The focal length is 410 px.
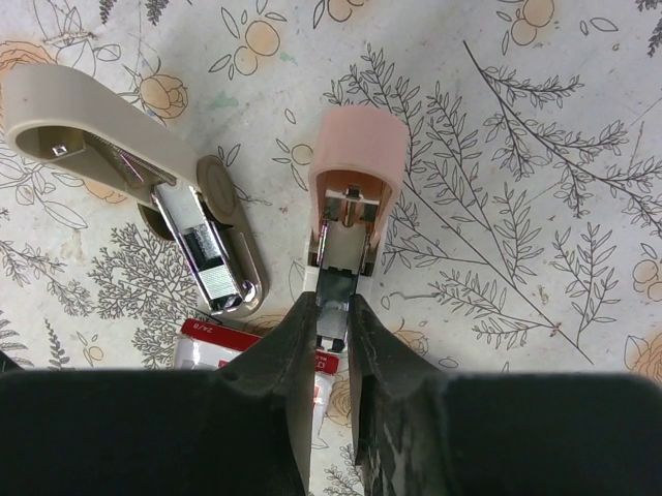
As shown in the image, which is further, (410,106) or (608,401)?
(410,106)

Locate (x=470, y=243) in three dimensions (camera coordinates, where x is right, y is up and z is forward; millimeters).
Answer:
(53, 4, 159)

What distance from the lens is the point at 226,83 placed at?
150 millimetres

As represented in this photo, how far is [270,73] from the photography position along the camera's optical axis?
0.486 ft

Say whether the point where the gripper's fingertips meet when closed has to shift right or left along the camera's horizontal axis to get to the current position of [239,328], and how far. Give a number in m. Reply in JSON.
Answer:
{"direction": "left", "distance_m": 0.042}

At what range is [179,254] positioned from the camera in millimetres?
174

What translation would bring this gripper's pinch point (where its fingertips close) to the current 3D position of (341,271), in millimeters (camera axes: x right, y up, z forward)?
(3, 12, 1)

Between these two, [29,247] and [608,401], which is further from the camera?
[29,247]

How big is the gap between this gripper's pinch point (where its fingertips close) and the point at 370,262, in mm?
20

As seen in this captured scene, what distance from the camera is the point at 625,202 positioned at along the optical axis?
149 millimetres

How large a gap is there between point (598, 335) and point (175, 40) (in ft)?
0.66

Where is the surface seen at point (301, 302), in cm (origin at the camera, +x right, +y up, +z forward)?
(-1.1, -1.6, 13.1)

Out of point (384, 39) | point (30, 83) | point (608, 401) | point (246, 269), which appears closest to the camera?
point (608, 401)

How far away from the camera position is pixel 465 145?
149 mm

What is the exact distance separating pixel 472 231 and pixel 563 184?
37 mm

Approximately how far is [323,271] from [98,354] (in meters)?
0.12

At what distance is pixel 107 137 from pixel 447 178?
112 mm

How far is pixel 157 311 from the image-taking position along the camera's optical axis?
183 millimetres

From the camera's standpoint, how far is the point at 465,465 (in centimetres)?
2.9

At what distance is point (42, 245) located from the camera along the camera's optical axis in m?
0.18

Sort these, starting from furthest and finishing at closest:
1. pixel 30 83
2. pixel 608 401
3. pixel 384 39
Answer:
1. pixel 384 39
2. pixel 30 83
3. pixel 608 401

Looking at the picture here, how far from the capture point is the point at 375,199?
116 millimetres

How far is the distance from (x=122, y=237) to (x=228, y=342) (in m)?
0.07

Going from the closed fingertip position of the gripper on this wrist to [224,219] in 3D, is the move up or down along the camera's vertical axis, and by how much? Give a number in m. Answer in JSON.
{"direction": "up", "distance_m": 0.031}

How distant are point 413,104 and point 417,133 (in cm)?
1.0

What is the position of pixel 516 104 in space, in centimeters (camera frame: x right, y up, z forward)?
(6.5, 5.3, 14.3)
